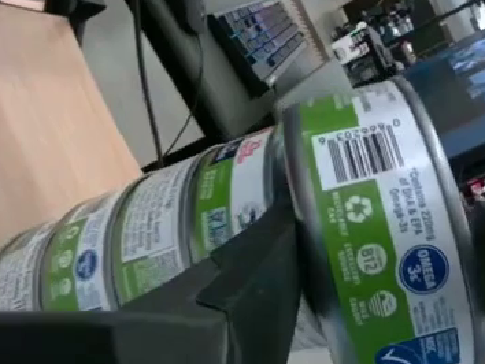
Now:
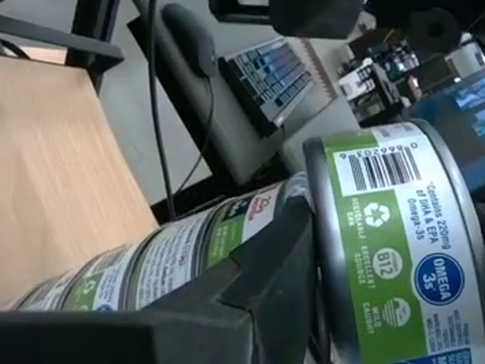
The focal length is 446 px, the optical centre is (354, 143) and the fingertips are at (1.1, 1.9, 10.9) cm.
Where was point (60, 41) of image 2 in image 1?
out of view
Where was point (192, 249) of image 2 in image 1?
[179, 193]
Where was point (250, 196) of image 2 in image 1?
[238, 140]
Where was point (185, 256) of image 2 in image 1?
[172, 200]
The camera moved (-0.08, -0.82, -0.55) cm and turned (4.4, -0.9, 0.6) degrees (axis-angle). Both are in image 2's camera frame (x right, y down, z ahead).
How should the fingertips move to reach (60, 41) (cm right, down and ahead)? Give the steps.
Match in image 1: out of view, so can't triangulate
Depth by eye ~ 26.7 cm
Right of the camera ~ -17.8 cm
Down from the camera ~ -6.2 cm
From the fingertips = (right, down, depth) - fingertips = (-17.8, -6.2, 26.7) - (1.1, 1.9, 10.9) = (-18.9, -8.1, 15.8) cm
Between the fingers? no
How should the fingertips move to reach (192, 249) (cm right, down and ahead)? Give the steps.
Match in image 1: (179, 193)
Lens distortion: small
With the camera's turn undone = (179, 193) rotated by (-4.4, 0.9, -0.6) degrees = (186, 229)
Parallax in y = 229 - 249 = -20 px
Pixels from centre = 229 - 143 = 86 px
Depth = (focal length * move down - pixels from centre * move ahead) / parallax = (446 * (-0.82) - 86 * (-0.55)) / (-20) = (-365.72 - (-47.3)) / (-20) = -318.42 / (-20) = 15.9 cm
Right of the camera = (x - centre x) * depth / focal length = (192 - 354) * 15.9 / 446 = -5.8 cm
Down from the camera = (y - centre y) * depth / focal length = (249 - 143) * 15.9 / 446 = 3.8 cm
From the fingertips = (right, down, depth) - fingertips = (-5.8, 3.8, 15.9) - (1.1, 1.9, 10.9) = (-6.9, 1.9, 5.0) cm
Between the fingers? no
